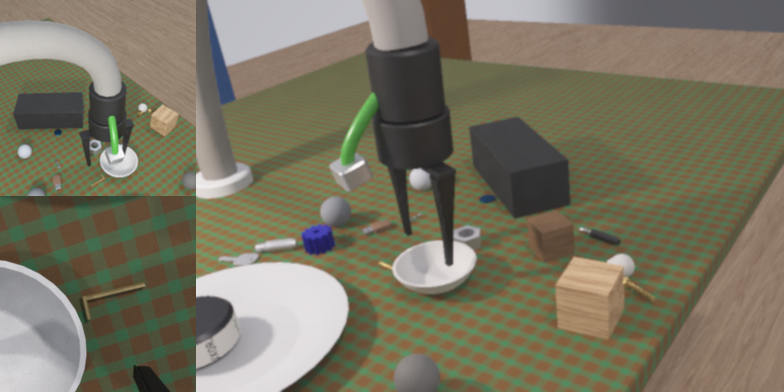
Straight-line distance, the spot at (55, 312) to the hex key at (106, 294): 1.2 inches.
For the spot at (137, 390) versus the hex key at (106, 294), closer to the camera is the hex key at (106, 294).
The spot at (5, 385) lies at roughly 5.3 inches from the camera.
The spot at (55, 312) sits 4.9 inches from the camera.
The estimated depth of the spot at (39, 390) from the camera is 5.2 inches.
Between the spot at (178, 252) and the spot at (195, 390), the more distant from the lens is the spot at (195, 390).
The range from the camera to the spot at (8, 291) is 4.9 inches.
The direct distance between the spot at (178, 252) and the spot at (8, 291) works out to 3.9 inches.
